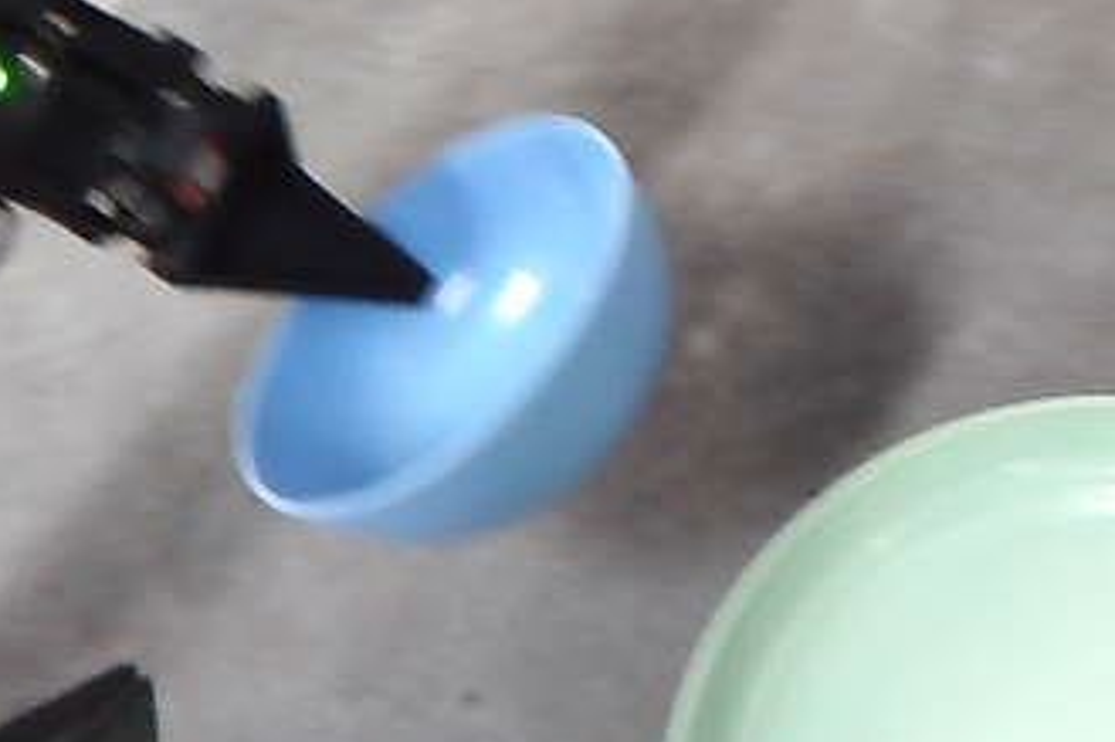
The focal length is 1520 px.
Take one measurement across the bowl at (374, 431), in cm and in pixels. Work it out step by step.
Physical size: about 12.1 cm
Opposite edges: (323, 521), (629, 172)
Size in the image = sqrt((629 - 323)^2 + (521 - 172)^2) = 464 px
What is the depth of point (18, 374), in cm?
65.5
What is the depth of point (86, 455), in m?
0.603
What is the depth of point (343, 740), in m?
0.469
